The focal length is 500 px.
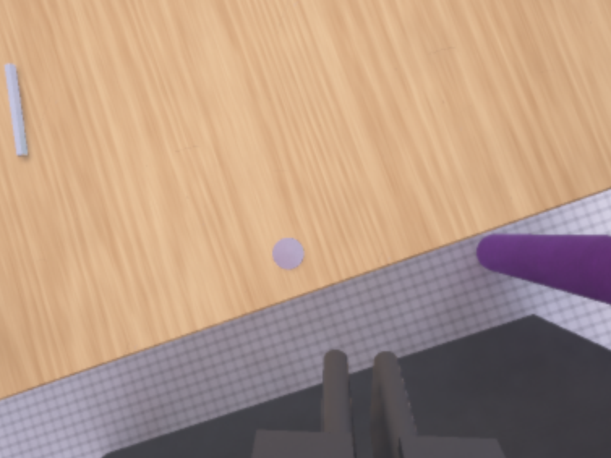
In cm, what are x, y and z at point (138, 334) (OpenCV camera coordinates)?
(-13.3, 8.4, 40.1)

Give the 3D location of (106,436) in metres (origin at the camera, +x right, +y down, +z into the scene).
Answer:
(-0.516, 0.537, 1.310)

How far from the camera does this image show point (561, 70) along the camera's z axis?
1.208ft

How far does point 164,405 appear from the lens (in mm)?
1294

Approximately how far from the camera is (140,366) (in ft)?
4.27

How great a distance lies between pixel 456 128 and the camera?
1.233 feet

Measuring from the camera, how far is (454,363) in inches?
41.14

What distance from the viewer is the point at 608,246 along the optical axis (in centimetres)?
60.0

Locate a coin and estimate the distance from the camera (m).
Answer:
(287, 253), 0.387 m

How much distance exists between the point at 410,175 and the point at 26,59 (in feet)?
1.09

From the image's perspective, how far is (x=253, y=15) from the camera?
39.3cm

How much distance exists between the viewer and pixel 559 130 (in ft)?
1.21
